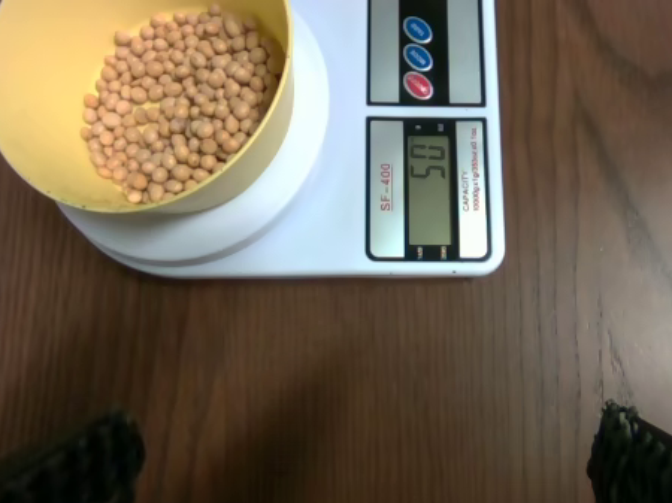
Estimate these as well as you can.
Query: In gripper coordinates, how is the filled bowl at (27, 75) offset from the fingertips? A rough figure will do.
Result: left: 13 centimeters, then up: 6 centimeters, then forward: 13 centimeters
Query: tool tip to the scale at (338, 224), distance please
A rough figure will do.
Result: 13 centimeters
